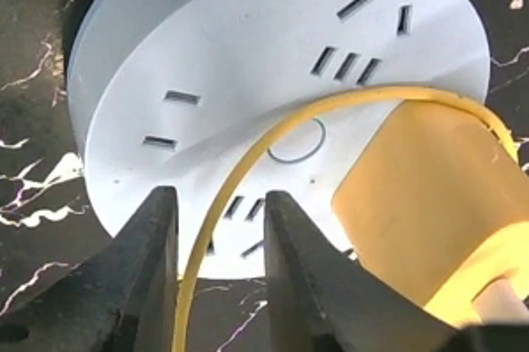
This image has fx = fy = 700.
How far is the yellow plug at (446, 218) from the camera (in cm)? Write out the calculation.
Actual size ≈ 4.8 cm
Opposite edges: (370, 142), (524, 296)
Size in pixels = √((524 − 370)² + (296 − 142)²) = 218 px
Distance from the camera = focal length × actual size / size in pixels = 700 × 4.8 / 218 = 15.4 cm
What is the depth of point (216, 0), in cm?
13.3
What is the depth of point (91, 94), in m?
0.146
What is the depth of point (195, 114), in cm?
14.9
